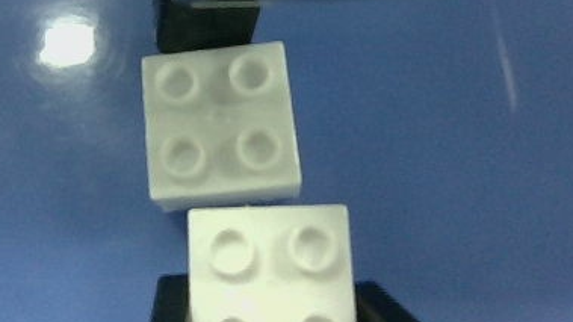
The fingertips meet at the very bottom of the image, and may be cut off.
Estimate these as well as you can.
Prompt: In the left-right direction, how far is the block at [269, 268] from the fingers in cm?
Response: From here, 0.2 cm left.

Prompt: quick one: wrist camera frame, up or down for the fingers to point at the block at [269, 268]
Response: Move the hand up.

